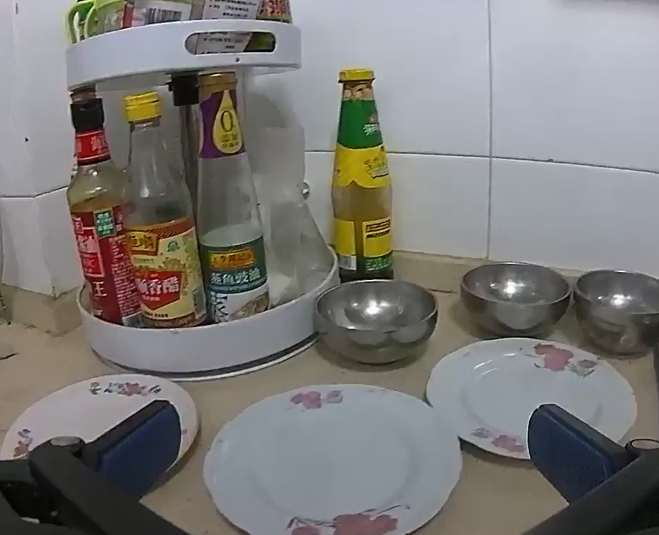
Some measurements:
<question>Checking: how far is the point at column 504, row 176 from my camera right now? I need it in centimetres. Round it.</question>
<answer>It's about 58 centimetres away.</answer>
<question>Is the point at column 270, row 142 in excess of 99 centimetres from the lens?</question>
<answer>No.</answer>
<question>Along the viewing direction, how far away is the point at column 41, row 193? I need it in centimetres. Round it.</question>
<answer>I'd say 56 centimetres.</answer>
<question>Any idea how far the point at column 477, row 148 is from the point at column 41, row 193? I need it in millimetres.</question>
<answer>I'd say 509 millimetres.</answer>
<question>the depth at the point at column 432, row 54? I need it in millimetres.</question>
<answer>The point at column 432, row 54 sits about 569 millimetres away.</answer>
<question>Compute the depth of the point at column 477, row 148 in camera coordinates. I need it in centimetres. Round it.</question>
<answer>The depth is 58 centimetres.</answer>
